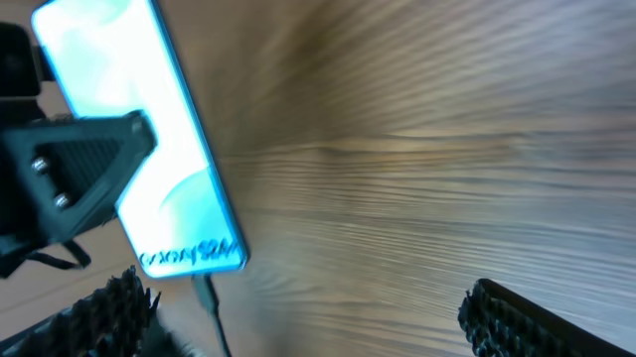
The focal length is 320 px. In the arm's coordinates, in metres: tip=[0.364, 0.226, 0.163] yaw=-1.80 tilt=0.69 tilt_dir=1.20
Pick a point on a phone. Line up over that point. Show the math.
Phone: at (102, 36)
Spot straight below the gripper: (477, 163)
Gap right in the picture ≈ -0.133 m
Gap up in the picture ≈ 0.078 m
Picture right, in the arm's axes = (cos(yaw), sin(yaw)) = (cos(-1.80), sin(-1.80)) = (-0.227, -0.974)
Picture up, in the arm's axes = (-sin(yaw), cos(yaw)) = (0.974, -0.227)
Move = gap right · picture right + gap up · picture up = -0.133 · (-0.227, -0.974) + 0.078 · (0.974, -0.227) = (0.106, 0.112) m
Target = tip + move = (0.364, 0.226) + (0.106, 0.112) = (0.470, 0.338) m
Length of the move = √(0.106² + 0.112²) = 0.154 m
Lined up already (within 0.02 m)? 0.154 ≥ 0.02, so no
